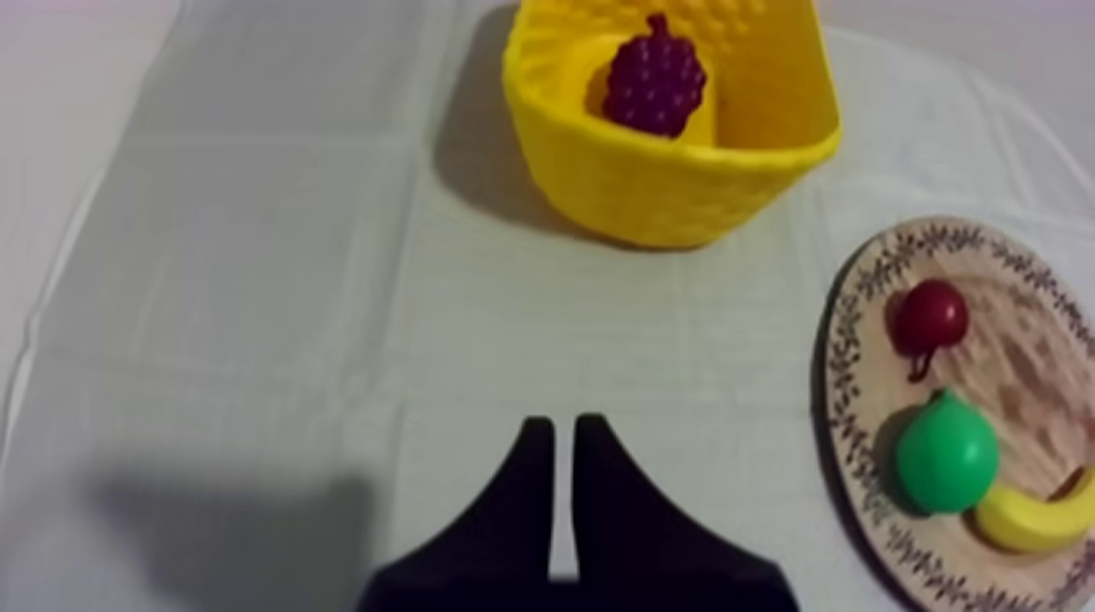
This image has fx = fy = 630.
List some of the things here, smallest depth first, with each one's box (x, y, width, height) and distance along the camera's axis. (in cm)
1. green toy fruit: [896, 389, 103, 124]; 29.4 cm
2. yellow toy banana: [974, 469, 121, 83]; 30.0 cm
3. red toy cherry: [893, 280, 77, 102]; 35.1 cm
4. round wooden plate: [821, 218, 274, 394]; 38.8 cm
5. purple toy grapes: [603, 13, 104, 125]; 40.0 cm
6. yellow basket: [504, 0, 337, 247]; 40.0 cm

